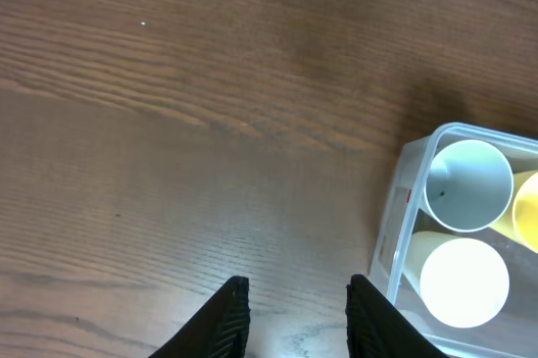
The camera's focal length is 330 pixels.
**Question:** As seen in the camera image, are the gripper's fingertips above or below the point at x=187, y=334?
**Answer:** above

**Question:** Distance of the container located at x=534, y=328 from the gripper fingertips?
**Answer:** 42.3 cm

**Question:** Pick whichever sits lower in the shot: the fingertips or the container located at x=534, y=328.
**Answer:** the container located at x=534, y=328

